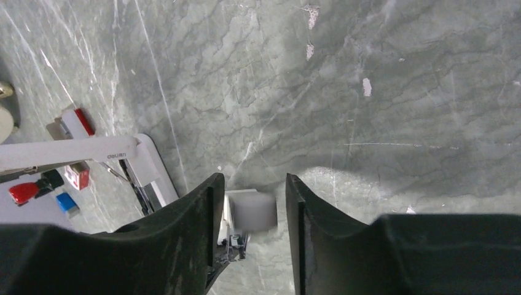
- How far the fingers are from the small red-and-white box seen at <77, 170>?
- 37.1 cm.
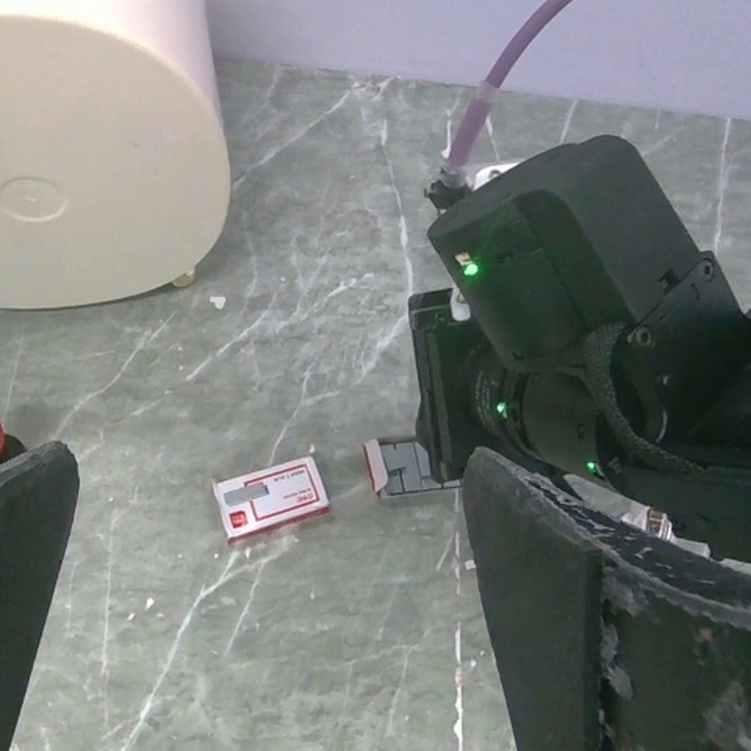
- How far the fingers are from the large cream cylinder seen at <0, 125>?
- 27.1 cm.
